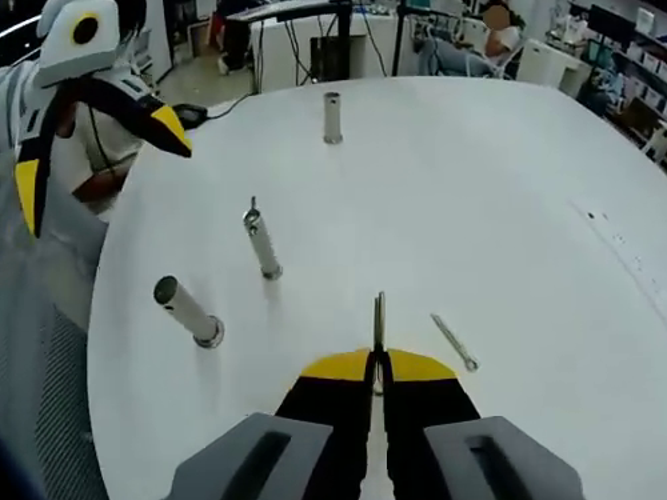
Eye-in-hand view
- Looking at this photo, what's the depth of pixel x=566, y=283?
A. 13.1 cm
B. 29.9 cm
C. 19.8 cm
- C
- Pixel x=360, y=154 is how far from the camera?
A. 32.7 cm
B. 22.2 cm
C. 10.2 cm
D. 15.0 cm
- A
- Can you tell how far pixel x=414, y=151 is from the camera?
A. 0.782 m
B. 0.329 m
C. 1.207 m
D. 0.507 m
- B
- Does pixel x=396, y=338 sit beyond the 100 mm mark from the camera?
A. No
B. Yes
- B
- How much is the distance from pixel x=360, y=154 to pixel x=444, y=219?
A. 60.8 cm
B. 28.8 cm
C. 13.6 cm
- C
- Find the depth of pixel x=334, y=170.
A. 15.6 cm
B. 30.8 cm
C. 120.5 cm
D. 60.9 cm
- B
